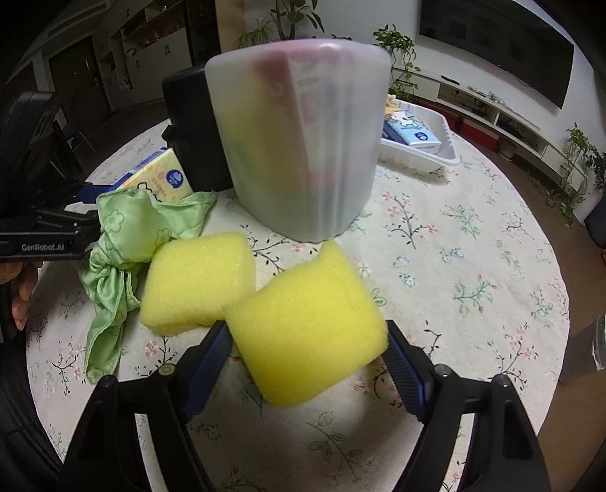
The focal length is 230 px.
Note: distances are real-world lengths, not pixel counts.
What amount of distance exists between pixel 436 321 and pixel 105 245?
8.09 inches

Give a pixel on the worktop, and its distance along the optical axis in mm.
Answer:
(455, 265), 146 mm

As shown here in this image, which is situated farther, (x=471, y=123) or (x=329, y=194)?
(x=471, y=123)

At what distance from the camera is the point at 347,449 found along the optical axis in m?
0.087

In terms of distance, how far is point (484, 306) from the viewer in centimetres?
12.7

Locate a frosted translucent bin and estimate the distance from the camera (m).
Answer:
(299,144), 0.103 m

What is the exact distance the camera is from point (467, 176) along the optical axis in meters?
0.215

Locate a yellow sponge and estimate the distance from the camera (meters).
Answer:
(306, 332), 0.095 meters

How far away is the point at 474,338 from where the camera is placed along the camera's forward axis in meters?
0.115

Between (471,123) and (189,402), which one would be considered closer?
(189,402)

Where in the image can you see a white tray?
(428,152)

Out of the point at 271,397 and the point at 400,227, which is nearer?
the point at 271,397

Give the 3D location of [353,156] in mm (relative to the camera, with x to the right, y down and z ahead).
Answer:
(28, -59, 117)

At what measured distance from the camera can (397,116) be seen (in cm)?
22.0

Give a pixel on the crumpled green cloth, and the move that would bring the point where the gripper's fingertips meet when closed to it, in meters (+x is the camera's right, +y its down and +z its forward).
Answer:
(124, 234), offset (-0.099, -0.052, -0.031)

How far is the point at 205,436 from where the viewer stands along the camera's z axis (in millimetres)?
90

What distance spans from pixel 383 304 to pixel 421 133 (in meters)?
0.205

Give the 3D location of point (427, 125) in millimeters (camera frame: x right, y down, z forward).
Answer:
(195, -217, 281)

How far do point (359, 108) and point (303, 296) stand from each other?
0.320 feet

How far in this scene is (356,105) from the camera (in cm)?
9.4

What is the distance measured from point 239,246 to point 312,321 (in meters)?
0.059

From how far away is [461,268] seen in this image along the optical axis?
0.145 metres
